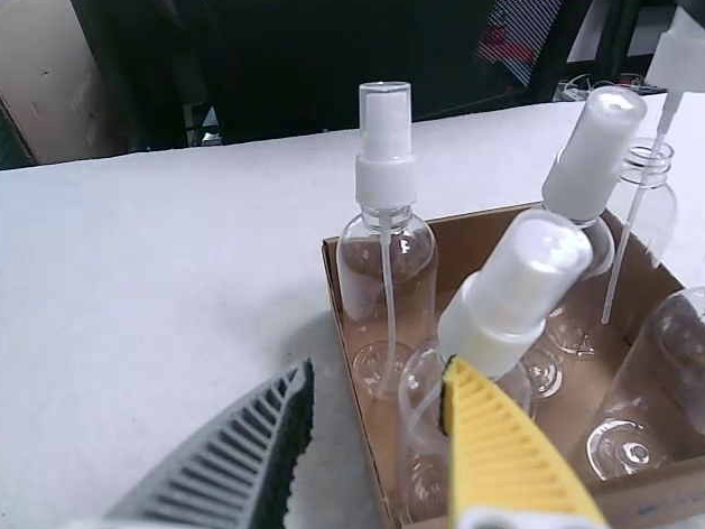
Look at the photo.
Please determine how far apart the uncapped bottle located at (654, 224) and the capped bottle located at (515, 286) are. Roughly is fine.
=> Approx. 14 cm
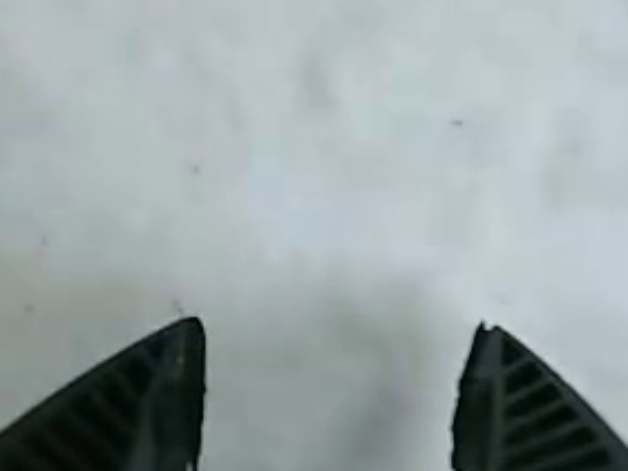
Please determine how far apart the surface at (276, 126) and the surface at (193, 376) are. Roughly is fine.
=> Approx. 4 cm
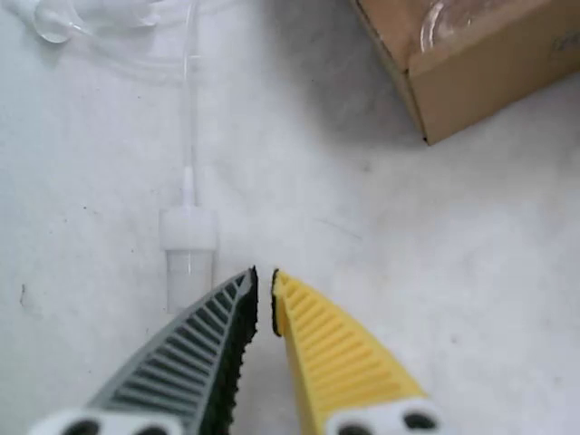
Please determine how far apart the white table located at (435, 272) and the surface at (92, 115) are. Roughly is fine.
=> Approx. 21 cm
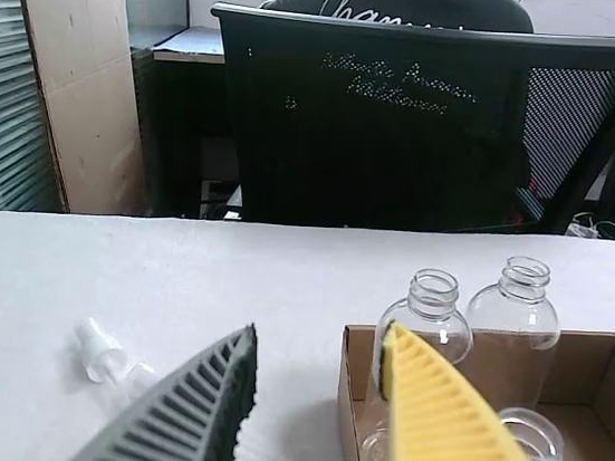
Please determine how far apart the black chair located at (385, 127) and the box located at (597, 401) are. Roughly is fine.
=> Approx. 44 cm
